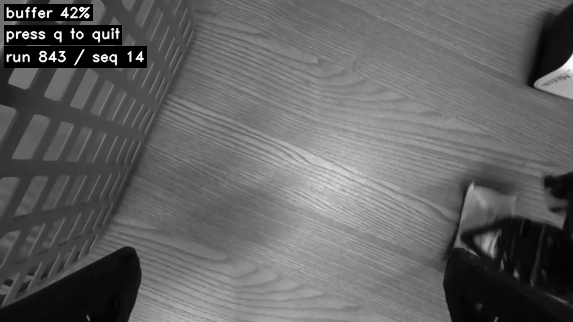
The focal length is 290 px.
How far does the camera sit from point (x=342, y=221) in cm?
37.9 cm
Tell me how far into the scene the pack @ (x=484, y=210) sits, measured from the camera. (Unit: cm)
38.8 cm
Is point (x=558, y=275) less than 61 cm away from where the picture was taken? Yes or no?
yes
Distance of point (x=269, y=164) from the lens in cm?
37.4 cm
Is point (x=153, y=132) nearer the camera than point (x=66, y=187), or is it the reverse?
point (x=66, y=187)
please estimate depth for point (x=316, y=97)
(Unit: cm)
38.4 cm
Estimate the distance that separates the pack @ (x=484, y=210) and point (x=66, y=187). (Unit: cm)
46.7 cm
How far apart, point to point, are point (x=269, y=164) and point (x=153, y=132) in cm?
15.1 cm
